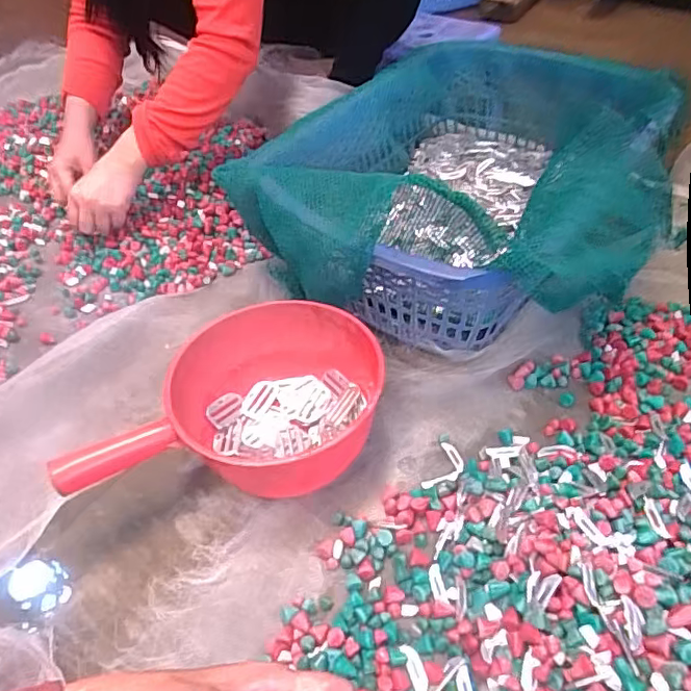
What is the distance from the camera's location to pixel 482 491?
1.709 ft

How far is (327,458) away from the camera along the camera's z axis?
0.485m

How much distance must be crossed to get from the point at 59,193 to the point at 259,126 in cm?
32.8

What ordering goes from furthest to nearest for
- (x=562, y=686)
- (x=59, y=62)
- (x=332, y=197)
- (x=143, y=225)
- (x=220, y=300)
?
(x=59, y=62) > (x=143, y=225) > (x=220, y=300) > (x=332, y=197) > (x=562, y=686)

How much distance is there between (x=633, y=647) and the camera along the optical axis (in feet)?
1.298

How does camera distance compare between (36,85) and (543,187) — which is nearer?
(543,187)

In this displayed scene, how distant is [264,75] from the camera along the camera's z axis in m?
0.901

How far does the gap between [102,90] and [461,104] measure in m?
0.579

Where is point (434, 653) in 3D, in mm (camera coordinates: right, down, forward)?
(67, 231, 441)

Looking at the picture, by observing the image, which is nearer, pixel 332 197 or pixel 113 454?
pixel 113 454

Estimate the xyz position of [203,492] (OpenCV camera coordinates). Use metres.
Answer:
(-0.133, 0.138, 0.552)

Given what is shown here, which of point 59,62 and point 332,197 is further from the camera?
point 59,62

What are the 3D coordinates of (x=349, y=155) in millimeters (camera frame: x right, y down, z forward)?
(5, -239, 741)

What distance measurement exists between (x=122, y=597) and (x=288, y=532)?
0.145m

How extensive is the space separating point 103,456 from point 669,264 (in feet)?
2.121

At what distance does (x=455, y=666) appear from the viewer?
16.95 inches

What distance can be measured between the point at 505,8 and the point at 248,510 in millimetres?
2009

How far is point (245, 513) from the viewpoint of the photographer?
20.97 inches

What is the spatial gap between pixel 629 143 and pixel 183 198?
1.907 feet

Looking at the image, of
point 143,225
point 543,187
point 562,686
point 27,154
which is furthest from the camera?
point 27,154

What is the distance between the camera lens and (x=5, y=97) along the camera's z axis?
1.192m

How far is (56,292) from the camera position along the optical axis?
76.0 centimetres

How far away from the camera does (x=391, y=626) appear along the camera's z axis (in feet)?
1.492
